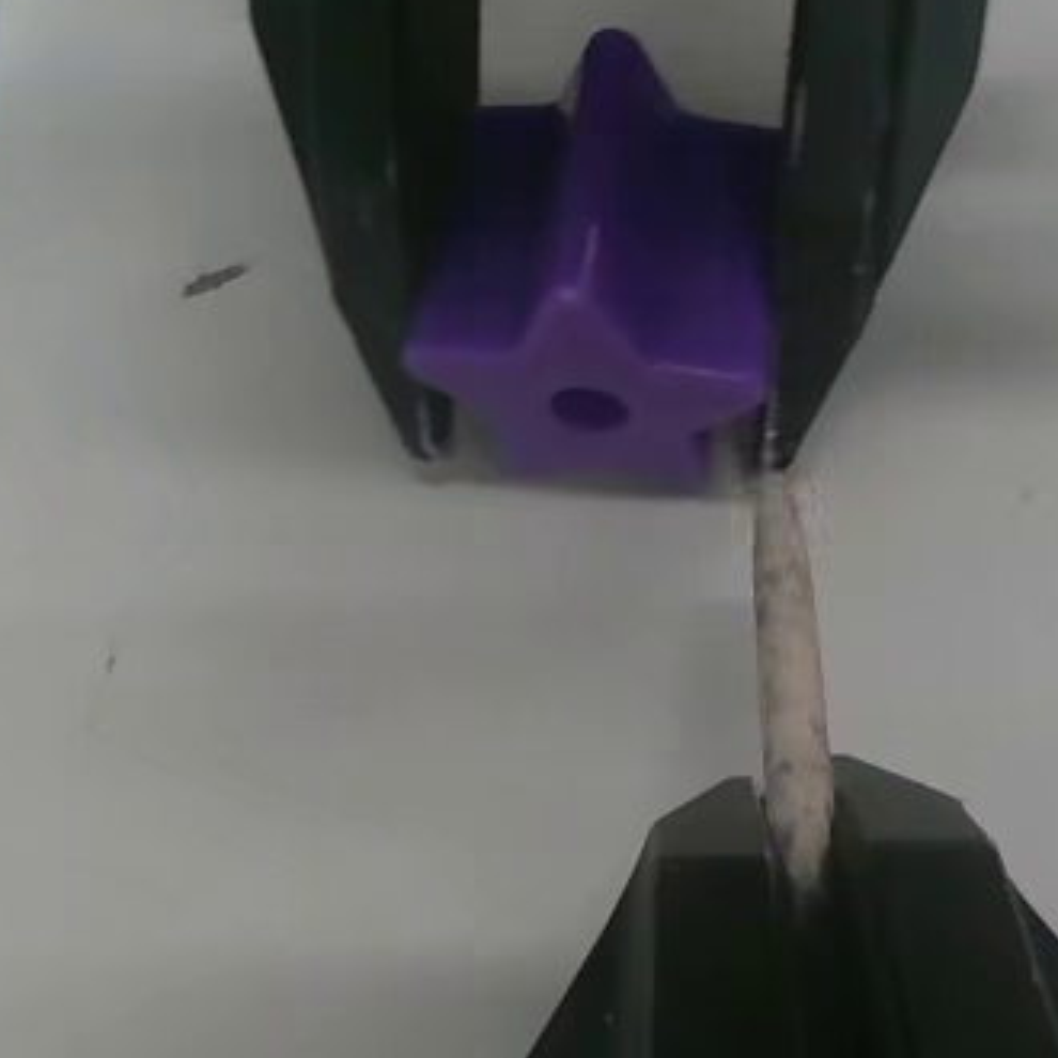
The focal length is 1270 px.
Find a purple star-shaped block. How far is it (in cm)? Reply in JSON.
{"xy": [591, 315], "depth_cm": 10.7}
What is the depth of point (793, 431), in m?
0.123
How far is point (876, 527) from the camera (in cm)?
12.6
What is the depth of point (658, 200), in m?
0.112
